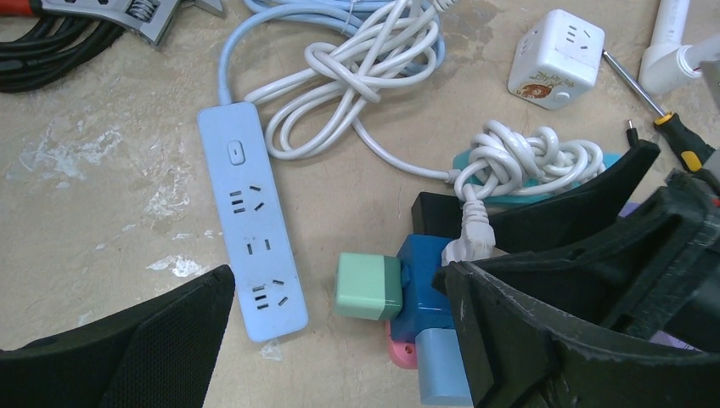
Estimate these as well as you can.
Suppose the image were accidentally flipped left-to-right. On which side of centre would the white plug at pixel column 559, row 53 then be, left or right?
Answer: Left.
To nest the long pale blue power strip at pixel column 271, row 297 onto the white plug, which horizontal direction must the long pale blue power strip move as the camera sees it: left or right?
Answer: Right.
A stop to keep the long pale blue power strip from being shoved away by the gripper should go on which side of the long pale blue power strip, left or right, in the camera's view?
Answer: Left.
